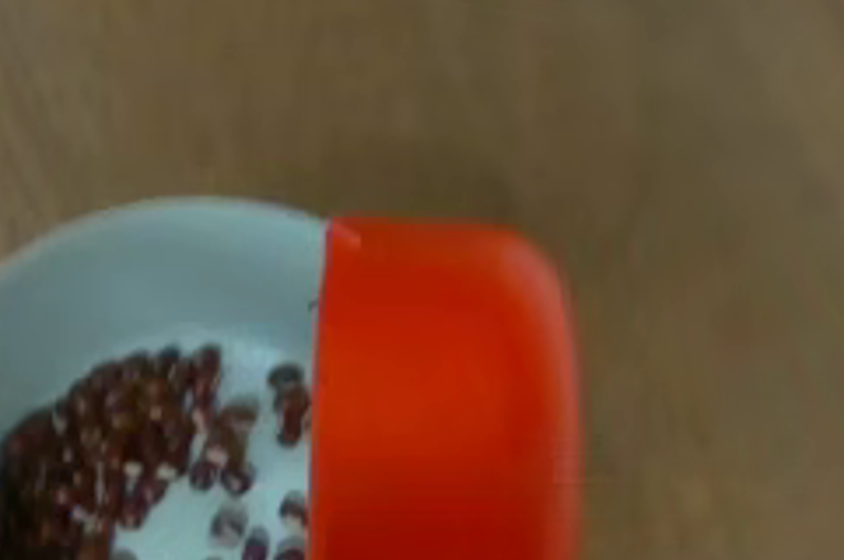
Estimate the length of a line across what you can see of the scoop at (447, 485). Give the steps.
Physical span ≈ 2.4 cm
Edges: (308, 477), (581, 493)
Span in the image = sqrt((581 - 308)^2 + (493 - 477)^2) = 273 px
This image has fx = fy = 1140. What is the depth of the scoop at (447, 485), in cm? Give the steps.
Distance from the camera = focal length * physical span / span in the image = 1140 * 2.4 / 273 = 10.0 cm
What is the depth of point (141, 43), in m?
0.349
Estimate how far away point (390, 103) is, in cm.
35.3
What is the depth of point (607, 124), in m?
0.361
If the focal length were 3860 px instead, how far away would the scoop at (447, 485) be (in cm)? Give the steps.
Distance from the camera = focal length * physical span / span in the image = 3860 * 2.4 / 273 = 33.9 cm
